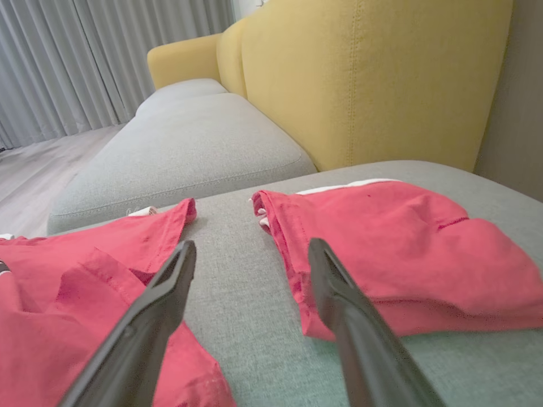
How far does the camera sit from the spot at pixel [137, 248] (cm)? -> It's 23.7 centimeters away.
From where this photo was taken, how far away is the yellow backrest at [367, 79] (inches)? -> Approximately 18.6 inches.
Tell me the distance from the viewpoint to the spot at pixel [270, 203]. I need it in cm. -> Its depth is about 20.7 centimeters.
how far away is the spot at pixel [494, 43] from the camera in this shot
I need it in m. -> That's 0.480 meters.
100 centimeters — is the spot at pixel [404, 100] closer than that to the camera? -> Yes
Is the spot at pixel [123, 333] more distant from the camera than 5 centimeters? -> Yes
